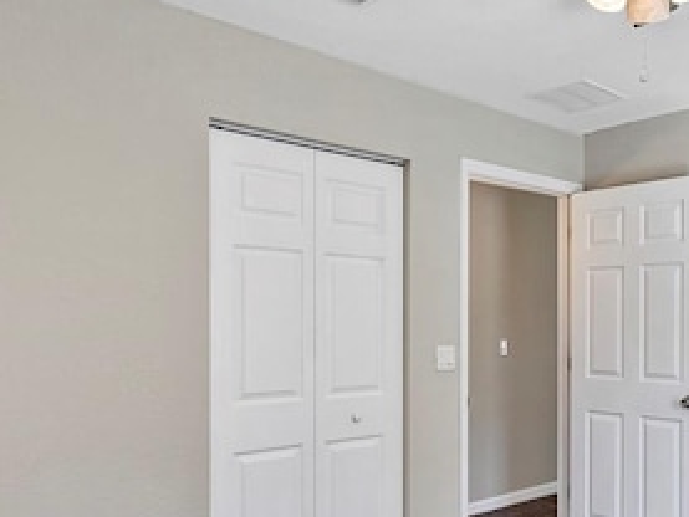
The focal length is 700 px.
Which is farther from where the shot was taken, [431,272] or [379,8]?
[431,272]

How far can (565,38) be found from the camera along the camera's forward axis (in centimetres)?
273

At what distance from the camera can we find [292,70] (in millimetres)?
3029

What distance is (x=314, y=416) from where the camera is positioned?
3014 mm

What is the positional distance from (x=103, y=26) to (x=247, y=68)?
492 mm

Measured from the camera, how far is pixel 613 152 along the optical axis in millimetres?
3801

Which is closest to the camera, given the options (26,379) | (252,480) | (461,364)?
(26,379)

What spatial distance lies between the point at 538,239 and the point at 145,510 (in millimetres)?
3393

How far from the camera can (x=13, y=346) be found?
95.3 inches

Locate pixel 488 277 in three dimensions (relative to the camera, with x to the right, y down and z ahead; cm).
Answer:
(103, 13, 488)

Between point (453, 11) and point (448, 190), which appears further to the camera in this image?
point (448, 190)

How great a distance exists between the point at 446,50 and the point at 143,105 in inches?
45.8

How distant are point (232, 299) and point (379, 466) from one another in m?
1.00

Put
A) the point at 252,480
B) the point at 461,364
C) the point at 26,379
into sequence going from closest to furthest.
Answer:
the point at 26,379, the point at 252,480, the point at 461,364

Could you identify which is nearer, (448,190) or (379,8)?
(379,8)

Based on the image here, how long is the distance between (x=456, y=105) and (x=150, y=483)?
2142 mm

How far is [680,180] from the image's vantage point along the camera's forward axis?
327 cm

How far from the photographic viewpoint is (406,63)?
3.14 metres

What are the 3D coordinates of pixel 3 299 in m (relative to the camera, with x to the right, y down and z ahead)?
(-0.98, 0.14, 2.42)

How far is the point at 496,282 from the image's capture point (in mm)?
4895

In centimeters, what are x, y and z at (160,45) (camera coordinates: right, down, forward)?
(-59, -73, 277)

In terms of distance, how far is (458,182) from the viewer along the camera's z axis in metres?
3.45

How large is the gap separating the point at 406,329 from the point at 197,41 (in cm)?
142
